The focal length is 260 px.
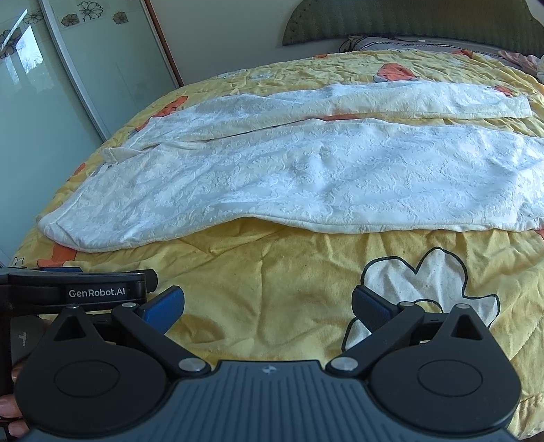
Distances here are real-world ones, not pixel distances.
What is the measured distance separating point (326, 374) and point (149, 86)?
1620 millimetres

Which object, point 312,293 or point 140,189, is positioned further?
point 140,189

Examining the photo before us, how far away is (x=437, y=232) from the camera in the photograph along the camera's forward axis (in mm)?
170

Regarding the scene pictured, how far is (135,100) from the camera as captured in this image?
1.148 metres

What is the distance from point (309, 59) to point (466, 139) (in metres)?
0.646

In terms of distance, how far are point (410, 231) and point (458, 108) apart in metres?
0.273

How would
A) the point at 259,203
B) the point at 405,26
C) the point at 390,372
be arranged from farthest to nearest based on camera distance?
1. the point at 405,26
2. the point at 259,203
3. the point at 390,372

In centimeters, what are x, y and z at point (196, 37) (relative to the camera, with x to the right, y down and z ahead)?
(-47.1, -116.7, 129.0)

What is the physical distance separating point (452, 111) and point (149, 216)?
43.2cm

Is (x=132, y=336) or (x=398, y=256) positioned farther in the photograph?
(x=398, y=256)

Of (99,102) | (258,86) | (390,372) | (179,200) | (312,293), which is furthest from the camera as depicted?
(99,102)

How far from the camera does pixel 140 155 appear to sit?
0.376 meters

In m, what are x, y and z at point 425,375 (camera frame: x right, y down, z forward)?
(0.036, 0.036, 0.045)

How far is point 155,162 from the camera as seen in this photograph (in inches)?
13.96

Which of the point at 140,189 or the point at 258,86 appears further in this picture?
the point at 258,86

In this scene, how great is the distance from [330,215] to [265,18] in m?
1.544

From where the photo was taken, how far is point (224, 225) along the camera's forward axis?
0.224 m

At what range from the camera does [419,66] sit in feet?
1.620

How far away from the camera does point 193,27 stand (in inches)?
48.72

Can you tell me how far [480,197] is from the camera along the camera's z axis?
0.561 ft

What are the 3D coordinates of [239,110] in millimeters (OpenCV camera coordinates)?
(-58, -198, 432)

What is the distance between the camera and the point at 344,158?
264 mm

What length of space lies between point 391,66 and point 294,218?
57.0cm
